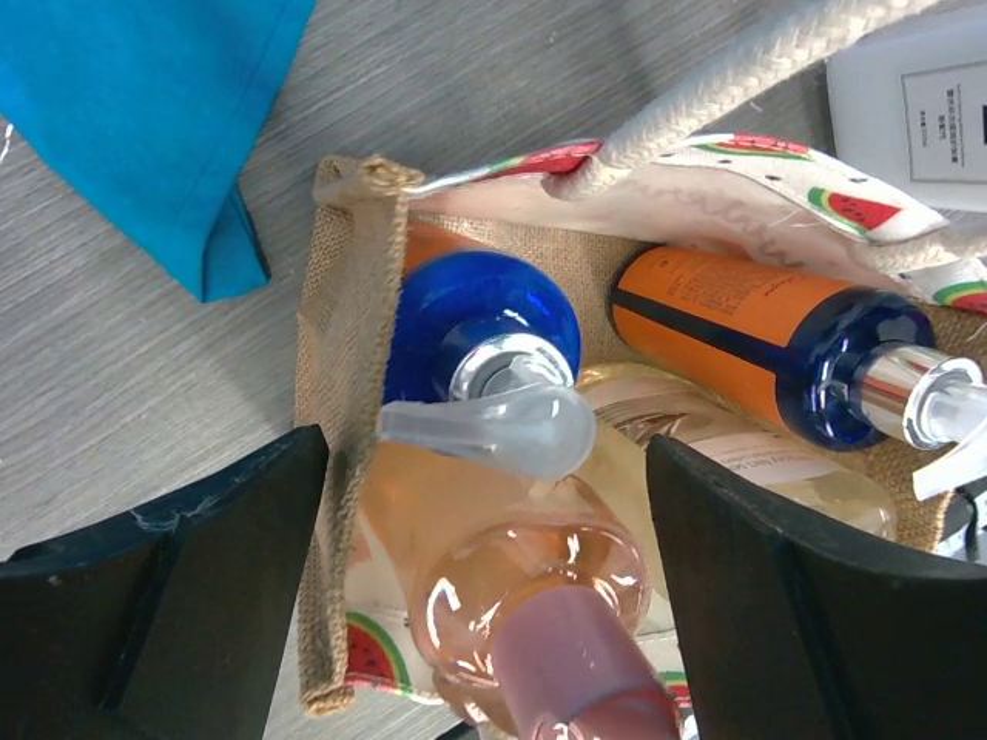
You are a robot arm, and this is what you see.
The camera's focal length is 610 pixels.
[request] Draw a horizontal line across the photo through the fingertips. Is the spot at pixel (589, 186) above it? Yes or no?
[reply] yes
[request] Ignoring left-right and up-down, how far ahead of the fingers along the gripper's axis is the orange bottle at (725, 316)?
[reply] 7.6 centimetres
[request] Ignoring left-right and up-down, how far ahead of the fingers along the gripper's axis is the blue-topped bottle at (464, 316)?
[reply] 1.9 centimetres
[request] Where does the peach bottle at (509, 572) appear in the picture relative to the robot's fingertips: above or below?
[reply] below
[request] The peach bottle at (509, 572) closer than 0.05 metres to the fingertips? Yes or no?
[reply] yes
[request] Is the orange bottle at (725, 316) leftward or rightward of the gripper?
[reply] right
